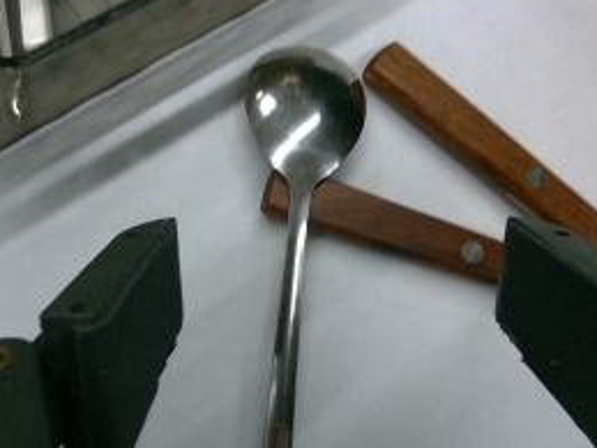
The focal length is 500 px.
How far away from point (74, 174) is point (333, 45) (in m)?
0.091

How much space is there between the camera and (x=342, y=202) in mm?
144

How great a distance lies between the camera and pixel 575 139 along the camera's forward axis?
16.6 centimetres

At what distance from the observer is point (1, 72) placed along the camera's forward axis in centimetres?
11.8

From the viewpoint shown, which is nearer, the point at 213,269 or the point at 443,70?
the point at 213,269

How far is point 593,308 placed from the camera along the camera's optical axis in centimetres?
7.5

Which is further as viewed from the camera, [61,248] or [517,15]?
[517,15]

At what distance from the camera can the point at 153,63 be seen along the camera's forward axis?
0.156 meters

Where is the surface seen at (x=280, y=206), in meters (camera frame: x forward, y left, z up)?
(0.142, 0.005, 0.005)

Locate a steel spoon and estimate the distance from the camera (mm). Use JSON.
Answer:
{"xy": [303, 121], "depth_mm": 144}

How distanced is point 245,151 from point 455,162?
0.067 metres

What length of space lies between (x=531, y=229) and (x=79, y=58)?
4.58 inches

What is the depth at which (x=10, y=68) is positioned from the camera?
0.119m

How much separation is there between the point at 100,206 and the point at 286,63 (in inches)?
2.75

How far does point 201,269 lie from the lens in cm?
14.4

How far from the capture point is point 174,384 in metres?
0.136

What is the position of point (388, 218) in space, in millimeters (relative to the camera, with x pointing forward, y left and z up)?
(144, -26, 2)
